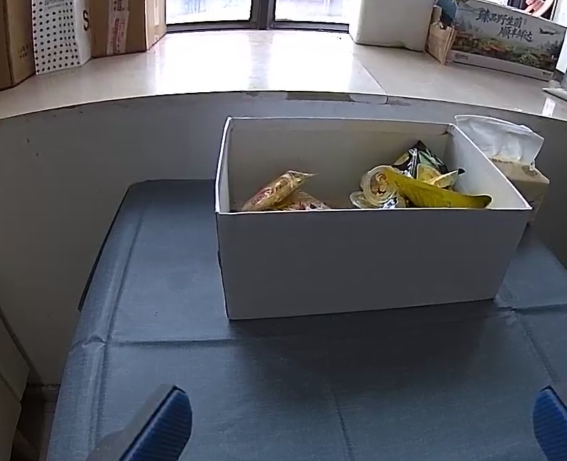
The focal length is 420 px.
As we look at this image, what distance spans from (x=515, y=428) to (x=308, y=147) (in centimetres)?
38.8

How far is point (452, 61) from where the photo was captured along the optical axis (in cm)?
81.0

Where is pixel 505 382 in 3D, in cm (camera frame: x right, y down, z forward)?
(19.9, 13.8, 32.3)

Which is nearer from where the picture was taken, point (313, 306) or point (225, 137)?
point (313, 306)

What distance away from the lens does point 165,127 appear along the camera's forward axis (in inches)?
22.19

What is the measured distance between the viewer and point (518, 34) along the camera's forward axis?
762 mm

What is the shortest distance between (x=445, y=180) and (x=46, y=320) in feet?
2.594

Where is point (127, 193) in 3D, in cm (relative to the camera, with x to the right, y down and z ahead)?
(-23.4, -5.7, 58.9)

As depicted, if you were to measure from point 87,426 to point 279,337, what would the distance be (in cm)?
19.3

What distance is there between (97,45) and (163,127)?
395 millimetres

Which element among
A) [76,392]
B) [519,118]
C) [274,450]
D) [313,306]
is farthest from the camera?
[519,118]

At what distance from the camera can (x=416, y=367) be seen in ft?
1.125

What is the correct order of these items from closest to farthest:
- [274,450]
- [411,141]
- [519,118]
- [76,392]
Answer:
1. [274,450]
2. [76,392]
3. [411,141]
4. [519,118]

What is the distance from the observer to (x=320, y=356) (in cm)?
35.7

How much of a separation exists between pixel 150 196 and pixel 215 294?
225 millimetres

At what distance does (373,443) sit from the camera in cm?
28.5

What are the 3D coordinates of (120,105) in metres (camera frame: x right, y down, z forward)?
(-0.234, -0.175, 0.538)

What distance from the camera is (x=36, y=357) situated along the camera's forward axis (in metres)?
0.830

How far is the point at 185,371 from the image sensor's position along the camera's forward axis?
0.341 meters

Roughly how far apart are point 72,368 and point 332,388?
0.795ft

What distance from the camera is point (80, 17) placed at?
2.279ft

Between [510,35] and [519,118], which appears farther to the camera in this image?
[510,35]

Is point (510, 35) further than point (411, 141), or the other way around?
point (510, 35)
